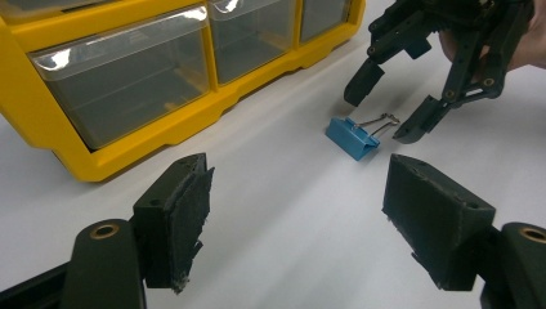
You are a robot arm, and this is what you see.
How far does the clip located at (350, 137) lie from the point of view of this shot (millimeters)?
249 millimeters, roughly.
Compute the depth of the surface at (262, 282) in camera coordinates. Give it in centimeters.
Estimated at 17.9 centimeters.
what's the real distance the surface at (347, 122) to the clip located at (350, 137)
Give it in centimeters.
Around 1.6 centimeters, point to point.
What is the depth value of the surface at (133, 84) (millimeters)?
209 millimeters.
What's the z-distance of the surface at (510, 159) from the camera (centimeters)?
Approximately 25.8 centimeters.
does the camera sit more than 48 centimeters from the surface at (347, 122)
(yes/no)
no
